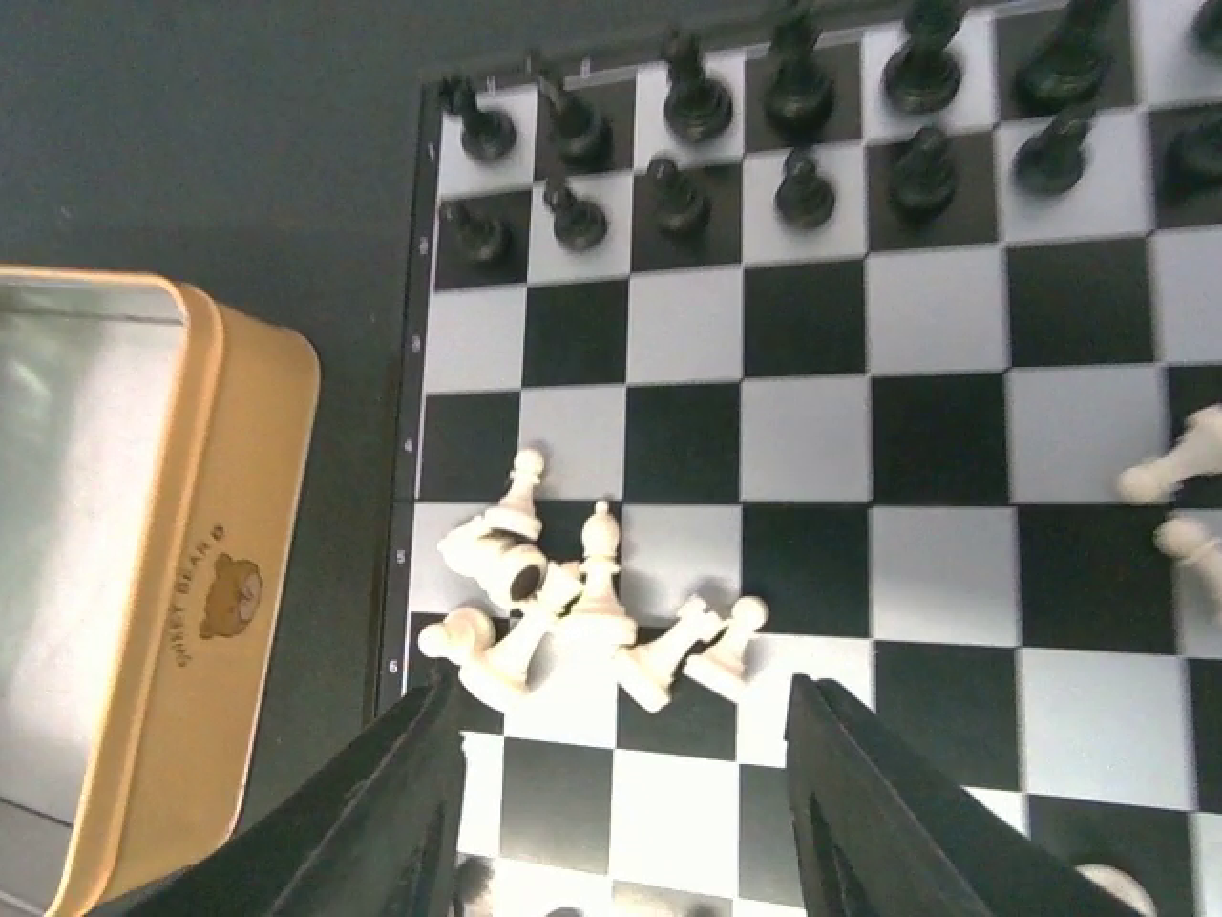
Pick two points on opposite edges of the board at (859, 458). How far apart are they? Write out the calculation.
Actual span ≈ 19.1 cm
Edge pixels: (400, 458), (1140, 458)
Span in the image = 1140 - 400 = 740 px
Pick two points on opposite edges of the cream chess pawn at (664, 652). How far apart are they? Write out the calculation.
Actual span ≈ 2.8 cm
Edge pixels: (628, 693), (705, 606)
Span in the image = √((705 - 628)² + (693 - 606)²) = 116 px
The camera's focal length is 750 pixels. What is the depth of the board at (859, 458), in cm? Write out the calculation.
Depth = focal length · actual span / span in the image = 750 · 19.1 / 740 = 19.4 cm
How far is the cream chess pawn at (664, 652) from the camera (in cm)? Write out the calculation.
Depth = focal length · actual span / span in the image = 750 · 2.8 / 116 = 18.1 cm
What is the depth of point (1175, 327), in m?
0.168
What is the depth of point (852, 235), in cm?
19.2
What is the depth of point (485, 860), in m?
0.198
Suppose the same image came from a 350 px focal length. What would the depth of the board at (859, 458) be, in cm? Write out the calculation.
Depth = focal length · actual span / span in the image = 350 · 19.1 / 740 = 9.0 cm
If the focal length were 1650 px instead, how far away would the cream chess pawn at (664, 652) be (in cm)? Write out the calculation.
Depth = focal length · actual span / span in the image = 1650 · 2.8 / 116 = 39.8 cm
